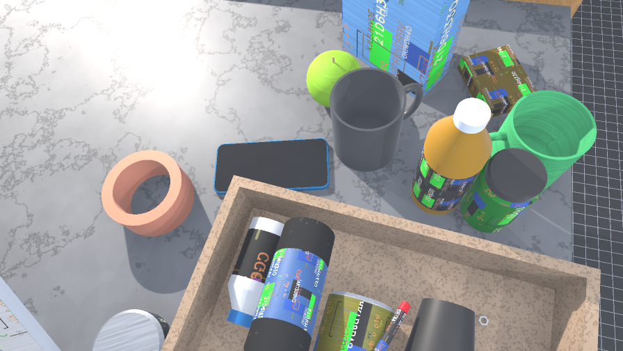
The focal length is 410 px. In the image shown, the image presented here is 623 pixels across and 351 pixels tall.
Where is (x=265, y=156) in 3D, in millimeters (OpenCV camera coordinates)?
(-63, -27, 576)

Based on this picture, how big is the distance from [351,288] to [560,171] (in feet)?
0.89

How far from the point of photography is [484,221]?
0.48 meters

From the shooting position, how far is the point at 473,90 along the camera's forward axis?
0.58 meters

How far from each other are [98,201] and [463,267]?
0.49 meters

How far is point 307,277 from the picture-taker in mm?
409

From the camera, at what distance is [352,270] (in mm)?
506

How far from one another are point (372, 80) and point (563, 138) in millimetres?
242

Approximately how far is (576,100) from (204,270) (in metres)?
0.45

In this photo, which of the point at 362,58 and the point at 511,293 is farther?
the point at 362,58

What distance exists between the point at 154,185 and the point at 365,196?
0.29 metres

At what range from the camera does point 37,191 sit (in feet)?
1.96

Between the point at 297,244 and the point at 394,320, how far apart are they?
12.3 centimetres

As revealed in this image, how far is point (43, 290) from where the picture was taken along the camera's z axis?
53.5 centimetres

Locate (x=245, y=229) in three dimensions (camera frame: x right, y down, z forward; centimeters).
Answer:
(-8.7, 7.0, 54.0)

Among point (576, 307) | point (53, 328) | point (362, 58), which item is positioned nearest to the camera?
point (576, 307)

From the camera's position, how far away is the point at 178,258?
21.09 inches

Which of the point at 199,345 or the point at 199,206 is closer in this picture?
the point at 199,345

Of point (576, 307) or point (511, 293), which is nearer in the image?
point (576, 307)

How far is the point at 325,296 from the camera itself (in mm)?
496

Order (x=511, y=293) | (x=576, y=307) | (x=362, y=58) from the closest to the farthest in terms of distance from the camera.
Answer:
(x=576, y=307) → (x=511, y=293) → (x=362, y=58)

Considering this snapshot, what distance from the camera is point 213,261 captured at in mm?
466

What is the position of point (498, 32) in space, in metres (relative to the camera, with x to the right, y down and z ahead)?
(0.288, -0.220, 0.638)
